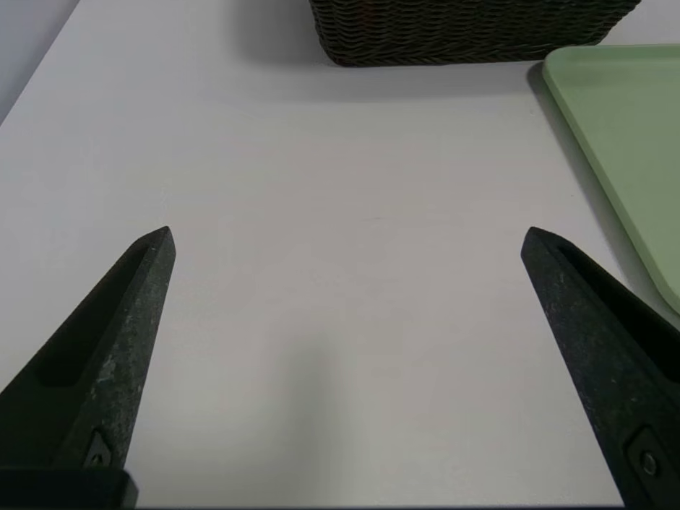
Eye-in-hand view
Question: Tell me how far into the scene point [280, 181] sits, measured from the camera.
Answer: Depth: 31.0 cm.

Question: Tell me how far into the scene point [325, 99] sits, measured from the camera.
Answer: Depth: 36.6 cm.

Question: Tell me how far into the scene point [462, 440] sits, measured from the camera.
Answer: Depth: 21.5 cm.

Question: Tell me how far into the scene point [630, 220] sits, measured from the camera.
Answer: Depth: 27.9 cm.

